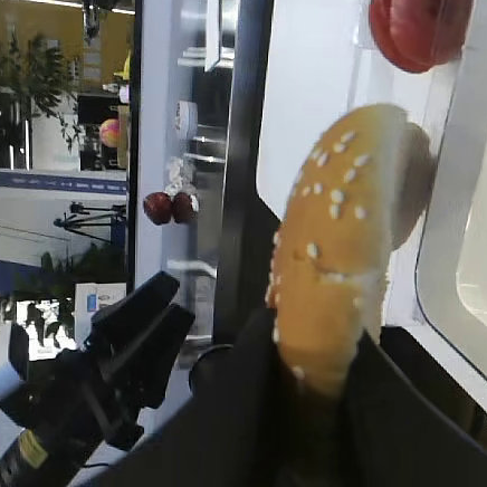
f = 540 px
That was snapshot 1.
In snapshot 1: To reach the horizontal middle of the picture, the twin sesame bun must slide left.
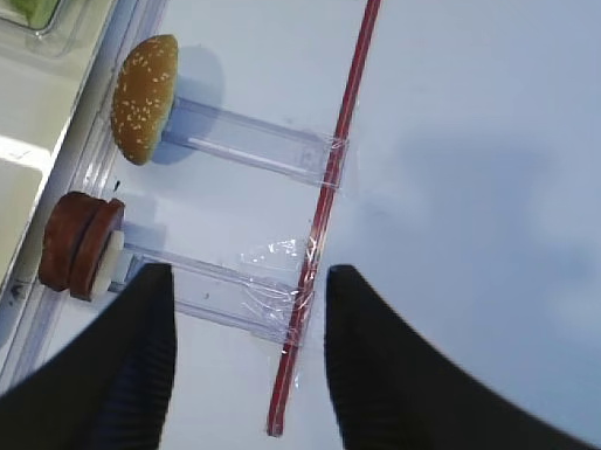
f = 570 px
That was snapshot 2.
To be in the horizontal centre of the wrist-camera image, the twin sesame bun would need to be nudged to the right.
